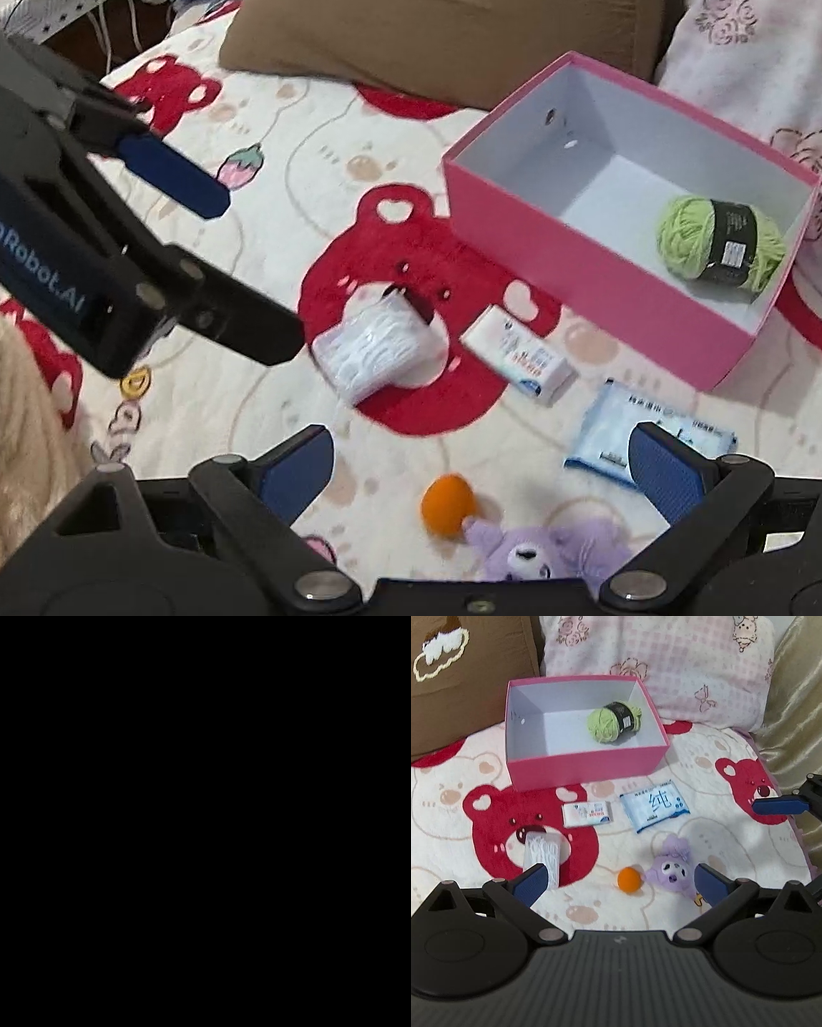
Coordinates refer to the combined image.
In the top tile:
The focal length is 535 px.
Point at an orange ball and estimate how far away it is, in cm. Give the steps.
Position in the image: (447, 503)
Edges: (425, 489), (465, 522)
Size in pixels = √((465 - 425)² + (522 - 489)²) = 52 px
True size ≈ 3.6 cm
Depth = focal length × true size / size in pixels = 535 × 3.6 / 52 = 37.0 cm
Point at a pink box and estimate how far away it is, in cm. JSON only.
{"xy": [556, 253], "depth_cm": 42.0}
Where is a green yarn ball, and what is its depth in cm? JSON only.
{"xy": [721, 243], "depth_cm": 42.6}
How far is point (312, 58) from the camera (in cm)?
64.8
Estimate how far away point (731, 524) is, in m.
0.07
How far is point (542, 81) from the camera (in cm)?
49.3
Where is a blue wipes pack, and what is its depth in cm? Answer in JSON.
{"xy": [610, 432], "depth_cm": 39.9}
